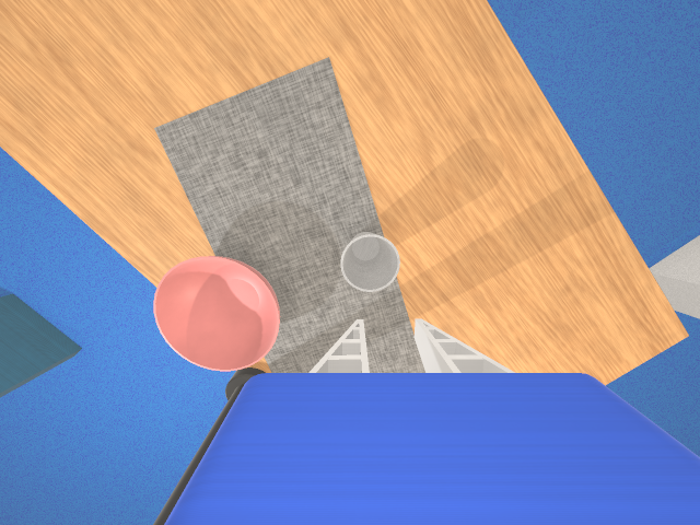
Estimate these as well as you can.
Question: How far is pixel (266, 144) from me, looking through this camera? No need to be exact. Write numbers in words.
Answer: three hundred seventy-nine millimetres

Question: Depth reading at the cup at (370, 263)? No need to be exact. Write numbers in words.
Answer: four hundred four millimetres

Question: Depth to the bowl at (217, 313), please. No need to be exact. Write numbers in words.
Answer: four hundred forty-three millimetres

